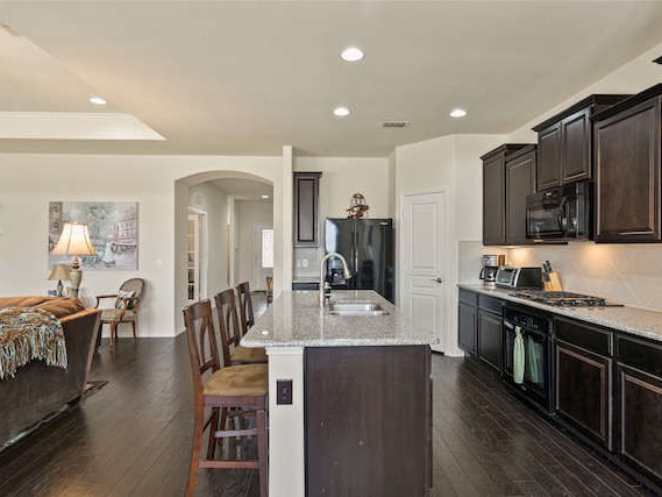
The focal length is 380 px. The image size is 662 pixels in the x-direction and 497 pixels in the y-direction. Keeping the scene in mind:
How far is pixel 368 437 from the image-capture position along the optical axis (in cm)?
180

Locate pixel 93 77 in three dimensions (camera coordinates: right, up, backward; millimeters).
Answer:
(-1896, 1368, -3072)

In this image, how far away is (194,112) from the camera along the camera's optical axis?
3862 millimetres

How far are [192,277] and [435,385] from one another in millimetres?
5825

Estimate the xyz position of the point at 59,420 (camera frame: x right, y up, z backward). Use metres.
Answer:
(-2.09, -1.33, -2.97)

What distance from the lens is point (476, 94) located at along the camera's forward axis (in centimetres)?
341

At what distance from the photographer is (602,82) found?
10.1 ft

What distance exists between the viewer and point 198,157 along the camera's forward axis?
18.8 ft

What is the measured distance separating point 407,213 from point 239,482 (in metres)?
3.74

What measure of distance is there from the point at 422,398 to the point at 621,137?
215cm

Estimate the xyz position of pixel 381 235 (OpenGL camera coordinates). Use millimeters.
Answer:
(695, 176, -5217)

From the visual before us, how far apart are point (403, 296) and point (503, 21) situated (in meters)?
3.48

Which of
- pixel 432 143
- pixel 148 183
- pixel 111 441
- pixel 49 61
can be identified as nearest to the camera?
pixel 111 441

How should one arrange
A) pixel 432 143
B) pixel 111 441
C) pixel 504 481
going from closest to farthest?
pixel 504 481
pixel 111 441
pixel 432 143

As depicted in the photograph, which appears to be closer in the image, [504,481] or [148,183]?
[504,481]

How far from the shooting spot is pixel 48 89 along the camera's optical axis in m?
3.91

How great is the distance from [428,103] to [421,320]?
8.77 feet

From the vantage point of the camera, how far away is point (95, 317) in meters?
3.30

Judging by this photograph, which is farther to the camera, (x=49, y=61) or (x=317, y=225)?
(x=317, y=225)

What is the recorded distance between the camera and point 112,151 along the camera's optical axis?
17.9 ft

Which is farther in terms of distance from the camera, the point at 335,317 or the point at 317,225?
the point at 317,225

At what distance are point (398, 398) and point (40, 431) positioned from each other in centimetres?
269

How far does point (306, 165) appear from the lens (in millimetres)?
5767
